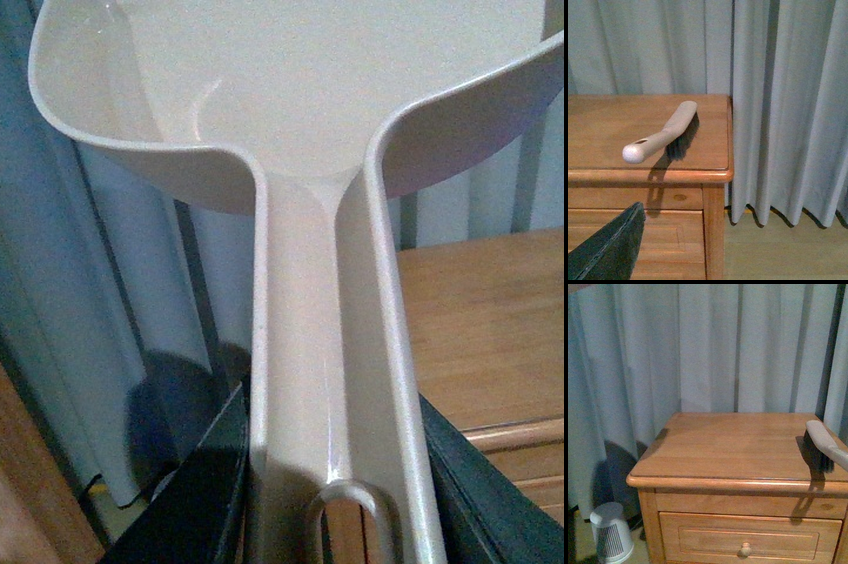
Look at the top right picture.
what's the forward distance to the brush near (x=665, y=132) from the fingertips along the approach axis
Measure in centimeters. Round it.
28 centimeters
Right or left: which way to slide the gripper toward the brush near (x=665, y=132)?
left
